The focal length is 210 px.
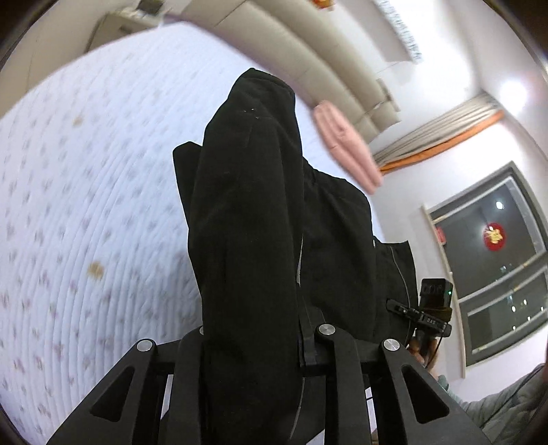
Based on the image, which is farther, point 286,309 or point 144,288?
point 144,288

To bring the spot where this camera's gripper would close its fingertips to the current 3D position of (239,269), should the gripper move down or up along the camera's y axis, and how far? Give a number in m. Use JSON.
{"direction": "up", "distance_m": 0.023}

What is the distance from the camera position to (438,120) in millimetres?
1670

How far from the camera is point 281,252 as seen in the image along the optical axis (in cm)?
7.9

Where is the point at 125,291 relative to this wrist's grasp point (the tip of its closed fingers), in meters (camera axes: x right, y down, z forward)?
(-0.170, 0.031, 0.067)

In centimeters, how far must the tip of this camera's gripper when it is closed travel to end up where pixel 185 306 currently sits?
17.2

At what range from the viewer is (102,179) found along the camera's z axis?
21.7cm

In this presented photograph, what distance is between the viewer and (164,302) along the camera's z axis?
0.230 meters

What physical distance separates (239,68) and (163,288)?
1017mm

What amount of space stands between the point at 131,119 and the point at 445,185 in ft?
7.994

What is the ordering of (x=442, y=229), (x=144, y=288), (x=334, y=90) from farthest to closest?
1. (x=442, y=229)
2. (x=334, y=90)
3. (x=144, y=288)

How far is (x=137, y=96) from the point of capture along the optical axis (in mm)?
303

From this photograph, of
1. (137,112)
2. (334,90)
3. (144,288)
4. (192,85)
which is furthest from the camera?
(334,90)

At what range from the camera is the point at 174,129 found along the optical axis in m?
0.352

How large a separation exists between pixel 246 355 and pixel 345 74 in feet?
6.024

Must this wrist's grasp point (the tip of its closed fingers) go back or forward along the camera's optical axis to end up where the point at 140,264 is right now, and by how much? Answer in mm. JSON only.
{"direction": "forward", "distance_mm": 95}

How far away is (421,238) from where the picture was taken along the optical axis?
1.693m

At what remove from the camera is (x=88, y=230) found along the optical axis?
0.185 m

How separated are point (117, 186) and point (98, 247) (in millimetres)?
93

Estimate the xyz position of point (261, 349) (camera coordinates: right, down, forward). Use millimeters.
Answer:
(-4, 39, 64)

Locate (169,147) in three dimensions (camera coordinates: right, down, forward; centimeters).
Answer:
(-18.5, -15.7, 32.8)

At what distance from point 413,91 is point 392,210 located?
137.4 cm

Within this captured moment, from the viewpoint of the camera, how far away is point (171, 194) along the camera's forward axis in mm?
300

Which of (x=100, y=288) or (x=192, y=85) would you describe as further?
(x=192, y=85)

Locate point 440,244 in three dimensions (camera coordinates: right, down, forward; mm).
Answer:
(1570, 87, 1529)

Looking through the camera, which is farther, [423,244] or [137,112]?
[423,244]

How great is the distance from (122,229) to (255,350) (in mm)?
247
